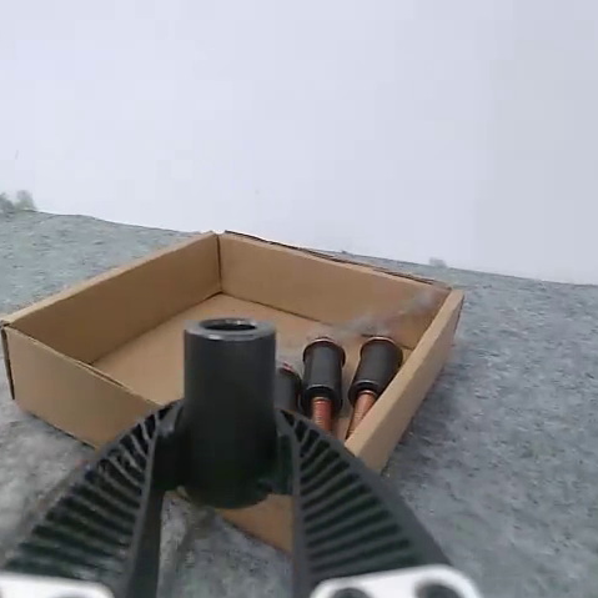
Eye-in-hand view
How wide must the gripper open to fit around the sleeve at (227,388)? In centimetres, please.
It's about 1.9cm across.

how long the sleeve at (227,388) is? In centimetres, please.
That's around 3.8cm.

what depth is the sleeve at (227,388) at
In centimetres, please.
Around 10.8cm.

